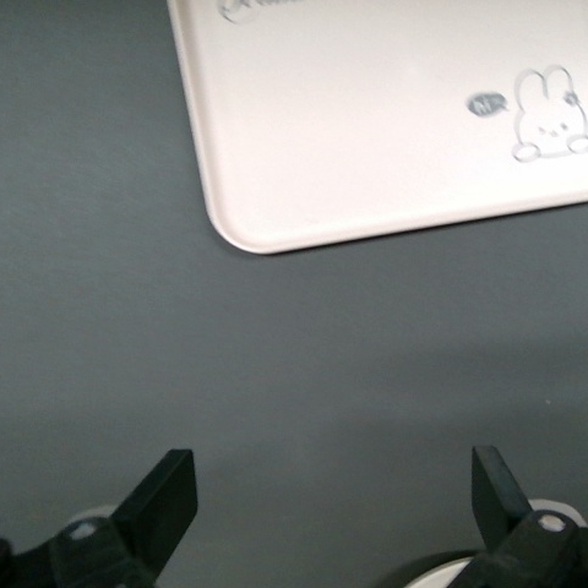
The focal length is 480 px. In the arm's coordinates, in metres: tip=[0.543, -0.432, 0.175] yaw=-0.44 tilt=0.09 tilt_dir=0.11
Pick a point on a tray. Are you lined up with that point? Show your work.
Tray: pixel (352, 119)
Where the gripper would land: (332, 375)
Offset right in the picture ≈ 0.017 m
Offset up in the picture ≈ 0.182 m
Picture right, in the arm's axes = (cos(yaw), sin(yaw)) = (cos(-0.44), sin(-0.44)) = (0.905, -0.426)
Picture up, in the arm's axes = (-sin(yaw), cos(yaw)) = (0.426, 0.905)
Move = offset right × picture right + offset up × picture up = 0.017 × (0.905, -0.426) + 0.182 × (0.426, 0.905) = (0.093, 0.157) m
Goal = tip + move = (0.543, -0.432) + (0.093, 0.157) = (0.636, -0.275) m
Length of the move = √(0.093² + 0.157²) = 0.182 m
Lined up (within 0.02 m)? 0.182 ≥ 0.02, so no
